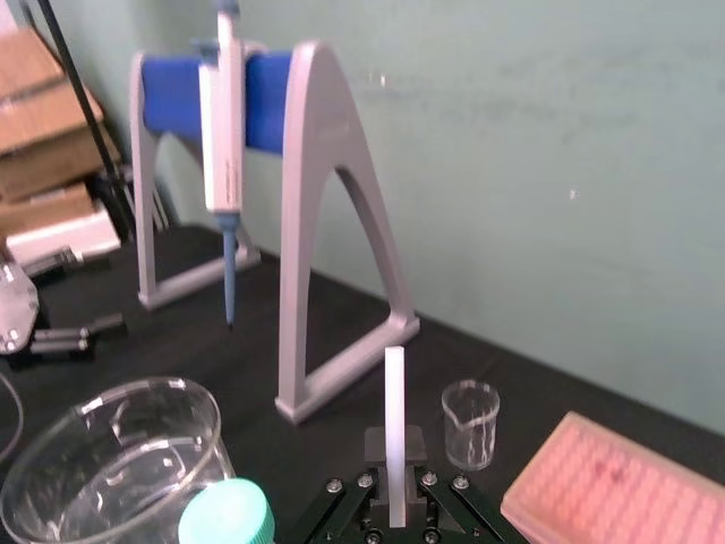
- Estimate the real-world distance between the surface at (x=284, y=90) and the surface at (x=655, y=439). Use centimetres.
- About 36.6 cm apart.
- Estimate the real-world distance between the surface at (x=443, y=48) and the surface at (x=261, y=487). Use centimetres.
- About 58.7 cm apart.
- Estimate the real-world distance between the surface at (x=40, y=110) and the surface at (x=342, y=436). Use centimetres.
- About 160.2 cm apart.
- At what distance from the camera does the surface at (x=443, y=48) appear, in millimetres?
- About 616 mm from the camera.
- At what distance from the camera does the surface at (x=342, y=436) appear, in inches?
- It's roughly 14.0 in from the lens.
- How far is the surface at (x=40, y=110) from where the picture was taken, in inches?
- 55.1 in, roughly.
